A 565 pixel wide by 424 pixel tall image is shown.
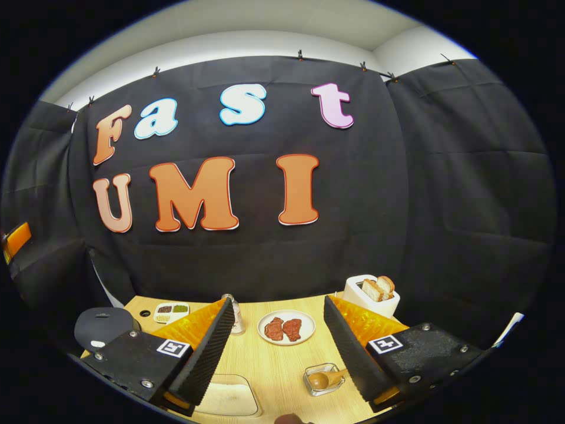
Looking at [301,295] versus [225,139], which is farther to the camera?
[301,295]

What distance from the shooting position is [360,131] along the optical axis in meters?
0.77

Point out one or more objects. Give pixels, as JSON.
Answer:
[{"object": "table", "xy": [273, 364]}, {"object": "small clear holder", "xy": [322, 380]}]

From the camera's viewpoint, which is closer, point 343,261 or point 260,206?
point 260,206

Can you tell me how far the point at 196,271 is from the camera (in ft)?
2.39

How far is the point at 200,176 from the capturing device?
2.213ft

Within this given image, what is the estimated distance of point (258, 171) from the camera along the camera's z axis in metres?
0.72

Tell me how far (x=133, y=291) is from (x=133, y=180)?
67.9 centimetres

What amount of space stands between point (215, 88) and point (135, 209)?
0.71 m

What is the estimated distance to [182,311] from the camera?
1.993ft

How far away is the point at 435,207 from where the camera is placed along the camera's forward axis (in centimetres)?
64.0

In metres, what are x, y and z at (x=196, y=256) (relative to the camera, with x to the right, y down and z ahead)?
(-0.365, 0.214, 0.719)

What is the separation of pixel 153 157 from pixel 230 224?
0.47 m

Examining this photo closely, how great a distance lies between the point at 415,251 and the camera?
0.73 m

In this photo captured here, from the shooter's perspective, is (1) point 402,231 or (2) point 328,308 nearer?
(2) point 328,308

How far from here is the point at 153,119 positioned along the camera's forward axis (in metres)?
0.59

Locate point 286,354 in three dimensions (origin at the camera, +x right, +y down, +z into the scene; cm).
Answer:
(1.9, 49.4, 42.0)

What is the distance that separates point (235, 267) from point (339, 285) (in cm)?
52.6
